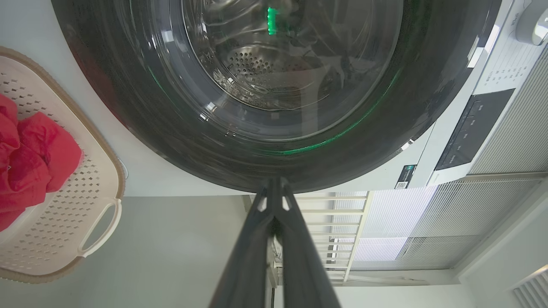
Let me know whether the spot at pixel (x=166, y=143) is farther from the camera than 60 cm.
=> Nope.
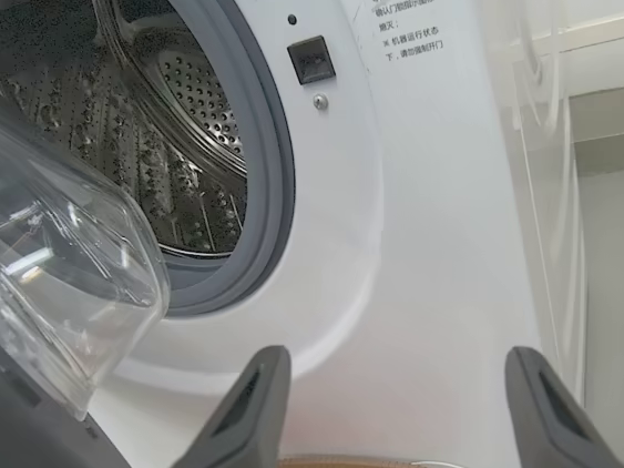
Let me know whether the spot at pixel (x=481, y=464) is farther from the camera than 21 cm.
=> Yep.
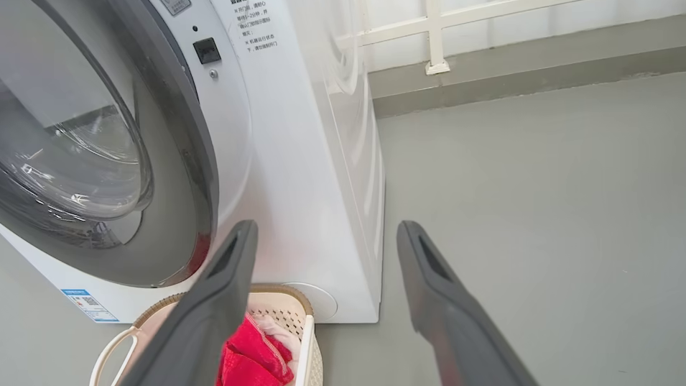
Let me know whether the spot at pixel (x=309, y=140) is farther from the camera than 50 cm.
=> Nope.
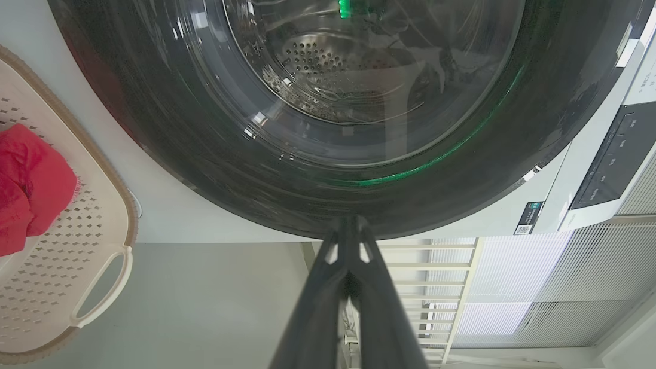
Let me know whether the spot at pixel (x=428, y=49) is farther from the camera than 50 cm.
=> Nope.
